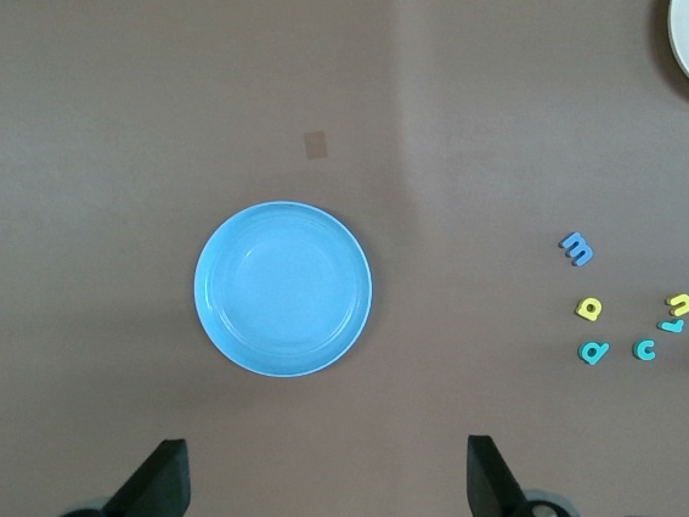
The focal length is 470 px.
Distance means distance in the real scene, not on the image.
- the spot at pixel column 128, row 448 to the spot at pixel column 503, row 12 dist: 26.5 inches
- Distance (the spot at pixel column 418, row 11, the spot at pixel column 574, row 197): 11.0 inches
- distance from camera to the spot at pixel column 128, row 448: 22.3 inches
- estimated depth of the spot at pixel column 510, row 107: 21.2 inches
